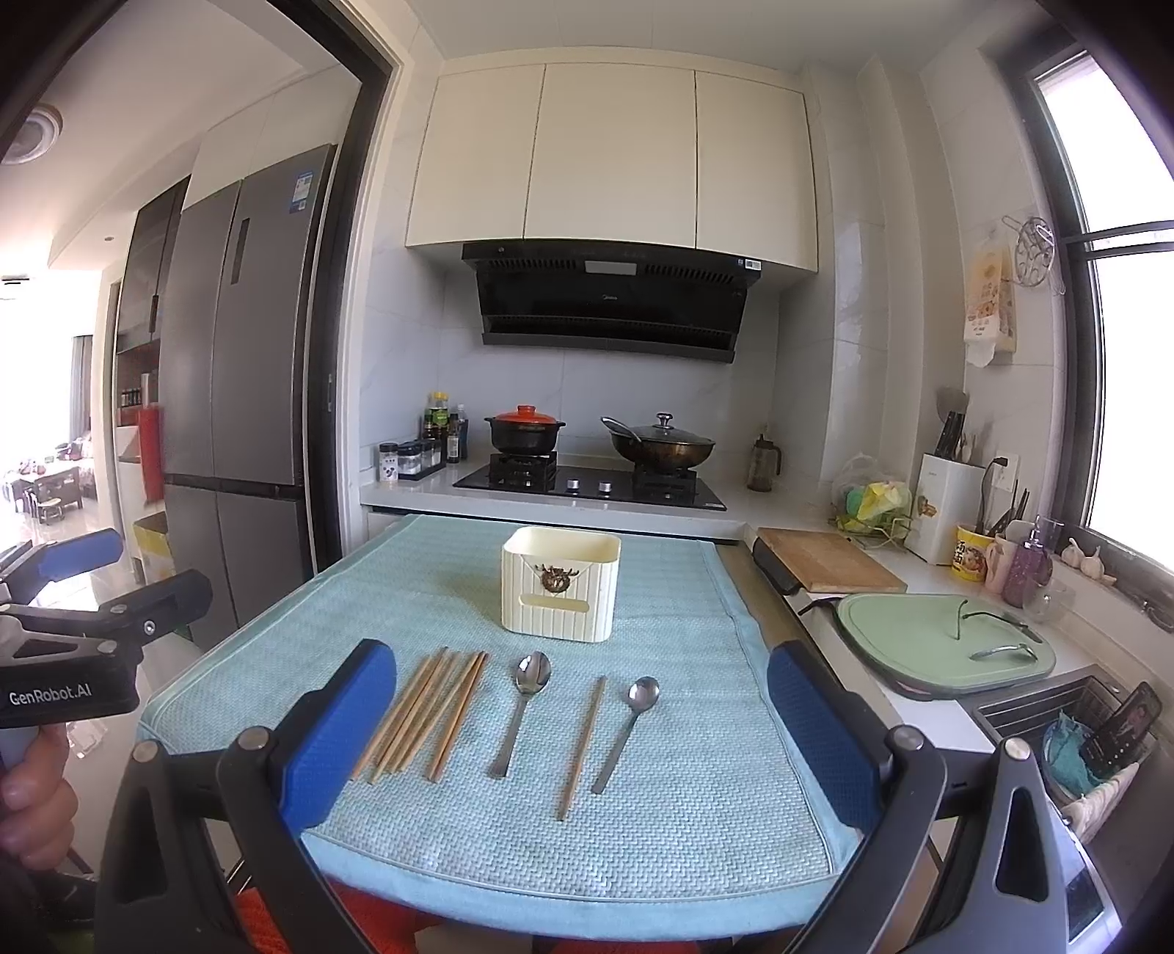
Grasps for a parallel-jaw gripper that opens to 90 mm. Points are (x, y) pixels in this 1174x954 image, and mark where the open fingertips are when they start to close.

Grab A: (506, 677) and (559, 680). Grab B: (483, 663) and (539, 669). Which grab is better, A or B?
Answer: A

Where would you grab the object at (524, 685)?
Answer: [[509, 673], [557, 681]]

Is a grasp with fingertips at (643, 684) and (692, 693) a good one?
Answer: No

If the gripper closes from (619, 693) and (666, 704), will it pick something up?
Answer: Yes

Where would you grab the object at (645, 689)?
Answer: [[620, 694], [665, 702]]

